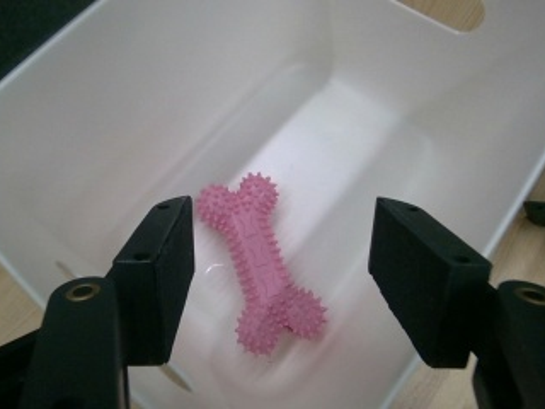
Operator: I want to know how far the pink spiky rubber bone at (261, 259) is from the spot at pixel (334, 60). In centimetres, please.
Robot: Best guess: 18 centimetres.
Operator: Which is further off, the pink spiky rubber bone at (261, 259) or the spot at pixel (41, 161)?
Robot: The pink spiky rubber bone at (261, 259) is the more distant one.
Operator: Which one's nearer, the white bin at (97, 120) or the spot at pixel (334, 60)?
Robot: The white bin at (97, 120) is closest.
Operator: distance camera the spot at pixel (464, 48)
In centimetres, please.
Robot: Somewhere near 24 centimetres.
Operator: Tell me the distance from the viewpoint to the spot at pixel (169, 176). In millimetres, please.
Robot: I'd estimate 276 millimetres.
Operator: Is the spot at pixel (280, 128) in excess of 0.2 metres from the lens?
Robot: Yep
